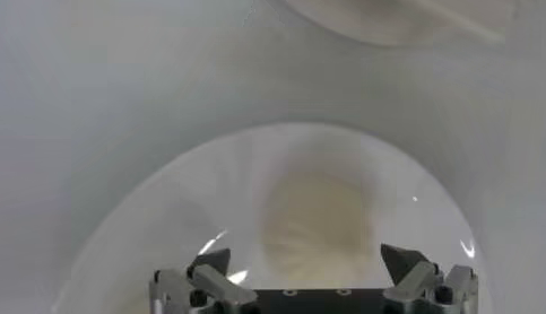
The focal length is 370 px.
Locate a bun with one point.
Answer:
(317, 226)

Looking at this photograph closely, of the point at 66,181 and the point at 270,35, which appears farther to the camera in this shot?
the point at 270,35

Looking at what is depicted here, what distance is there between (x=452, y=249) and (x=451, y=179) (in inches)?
2.38

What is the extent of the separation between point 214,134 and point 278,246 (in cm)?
8.9

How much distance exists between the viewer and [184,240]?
0.773 ft

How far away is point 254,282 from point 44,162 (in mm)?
151

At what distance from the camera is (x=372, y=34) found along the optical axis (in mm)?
287

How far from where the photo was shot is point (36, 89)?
0.230 metres

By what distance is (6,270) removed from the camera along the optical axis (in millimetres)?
220

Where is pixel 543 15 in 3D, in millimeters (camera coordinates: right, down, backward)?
(256, -134, -341)

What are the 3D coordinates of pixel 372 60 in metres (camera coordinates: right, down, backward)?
(0.078, -0.076, -0.291)

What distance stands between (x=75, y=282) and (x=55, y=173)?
0.219ft

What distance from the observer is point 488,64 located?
0.321 m

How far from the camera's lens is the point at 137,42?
0.808 feet

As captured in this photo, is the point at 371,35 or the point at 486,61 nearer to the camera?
the point at 371,35

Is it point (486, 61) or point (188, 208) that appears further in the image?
point (486, 61)

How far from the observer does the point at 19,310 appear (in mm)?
220

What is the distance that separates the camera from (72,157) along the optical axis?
23.3 centimetres
